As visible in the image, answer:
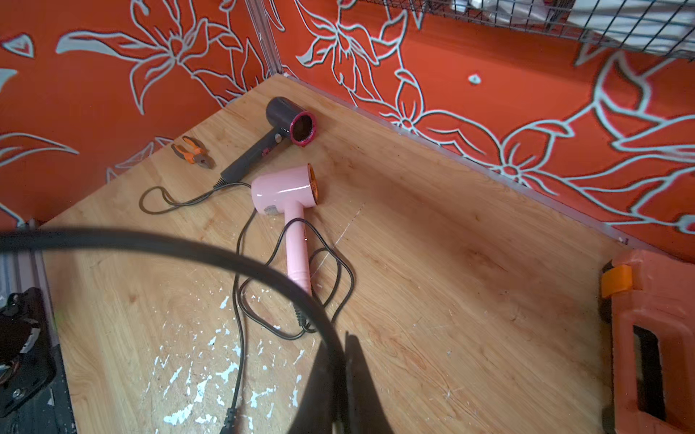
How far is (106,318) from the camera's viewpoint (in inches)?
16.22

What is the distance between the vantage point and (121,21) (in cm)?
52.8

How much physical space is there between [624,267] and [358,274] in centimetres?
34.0

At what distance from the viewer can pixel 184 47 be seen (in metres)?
0.627

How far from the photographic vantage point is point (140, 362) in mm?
367

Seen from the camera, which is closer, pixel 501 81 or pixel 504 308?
pixel 504 308

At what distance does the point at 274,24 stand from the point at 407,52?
445 millimetres

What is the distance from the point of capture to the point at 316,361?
79 mm

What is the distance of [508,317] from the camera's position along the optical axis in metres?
0.334

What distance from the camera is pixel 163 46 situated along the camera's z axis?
59.5cm

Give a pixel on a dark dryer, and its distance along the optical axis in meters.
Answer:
(290, 120), 0.527 meters

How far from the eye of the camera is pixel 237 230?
0.474m

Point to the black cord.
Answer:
[210, 255]

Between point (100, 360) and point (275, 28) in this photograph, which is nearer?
point (100, 360)

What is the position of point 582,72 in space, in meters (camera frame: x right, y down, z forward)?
(0.316, -0.169, 0.316)

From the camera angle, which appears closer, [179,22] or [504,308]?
[504,308]

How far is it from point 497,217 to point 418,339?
23.8cm

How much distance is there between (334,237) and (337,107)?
36.5 centimetres

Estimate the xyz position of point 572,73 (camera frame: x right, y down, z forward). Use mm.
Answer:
(311, -171, 323)

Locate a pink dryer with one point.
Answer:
[286,188]

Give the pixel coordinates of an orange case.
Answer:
[654,338]
